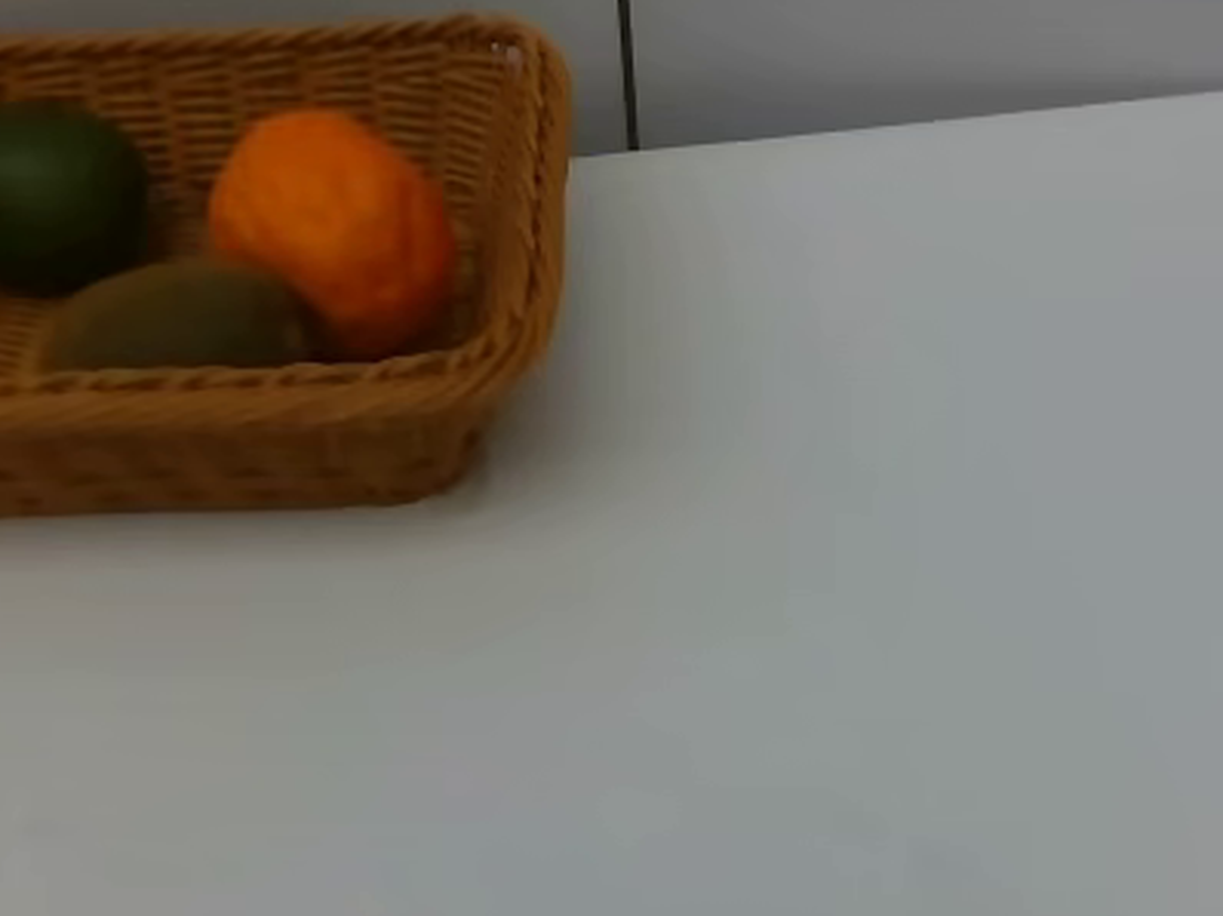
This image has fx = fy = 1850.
What's the grasp width for the orange fruit? Report lengths in millimetres.
=> It measures about 78 mm.
Between the kiwi at pixel <185, 311> and the orange fruit at pixel <314, 198>, how far is it? Report lengths in millimetres.
=> Looks like 53 mm.
How long is the kiwi, as best you can tell? Report lengths in millimetres.
=> 71 mm.
